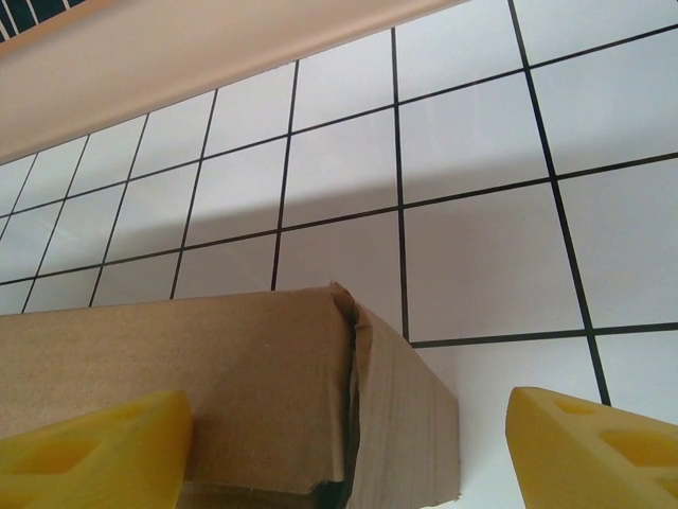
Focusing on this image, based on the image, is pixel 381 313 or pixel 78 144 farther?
pixel 78 144

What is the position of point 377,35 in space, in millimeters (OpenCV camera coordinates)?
(36, -209, 389)

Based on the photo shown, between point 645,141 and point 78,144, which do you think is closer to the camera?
point 645,141

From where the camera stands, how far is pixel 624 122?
26.2 centimetres

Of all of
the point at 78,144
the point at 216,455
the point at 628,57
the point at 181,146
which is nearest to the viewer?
the point at 216,455

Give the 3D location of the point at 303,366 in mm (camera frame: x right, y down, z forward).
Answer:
(-8, 24, 93)

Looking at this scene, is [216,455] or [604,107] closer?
[216,455]

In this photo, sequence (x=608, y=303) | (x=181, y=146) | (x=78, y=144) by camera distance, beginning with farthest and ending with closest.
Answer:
1. (x=78, y=144)
2. (x=181, y=146)
3. (x=608, y=303)

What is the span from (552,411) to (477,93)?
29.3cm

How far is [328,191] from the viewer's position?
1.093ft

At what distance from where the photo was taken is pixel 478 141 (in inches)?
11.74

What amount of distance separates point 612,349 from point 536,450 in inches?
6.64

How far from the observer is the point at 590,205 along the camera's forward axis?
249 mm

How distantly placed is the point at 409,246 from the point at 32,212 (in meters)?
0.48

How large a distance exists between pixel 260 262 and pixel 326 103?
0.16 metres

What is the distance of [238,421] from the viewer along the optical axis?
9.1 cm

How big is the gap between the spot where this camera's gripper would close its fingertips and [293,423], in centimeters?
1.3

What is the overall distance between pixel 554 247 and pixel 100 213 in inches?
17.12

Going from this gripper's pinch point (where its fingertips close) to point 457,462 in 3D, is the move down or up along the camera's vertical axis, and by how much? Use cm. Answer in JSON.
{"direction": "down", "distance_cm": 7.0}

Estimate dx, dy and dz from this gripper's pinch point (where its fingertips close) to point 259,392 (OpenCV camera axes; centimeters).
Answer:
(-2.0, -0.4, 0.1)

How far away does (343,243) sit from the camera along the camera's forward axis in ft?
1.00

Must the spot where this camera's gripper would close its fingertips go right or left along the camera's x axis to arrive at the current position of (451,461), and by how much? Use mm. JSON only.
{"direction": "right", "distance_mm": 52}

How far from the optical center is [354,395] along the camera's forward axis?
9.3 centimetres

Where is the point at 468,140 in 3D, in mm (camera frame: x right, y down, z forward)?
(94, -86, 302)

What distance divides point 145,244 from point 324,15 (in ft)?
0.92

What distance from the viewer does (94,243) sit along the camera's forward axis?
1.400ft

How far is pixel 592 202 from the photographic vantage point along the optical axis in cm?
24.9
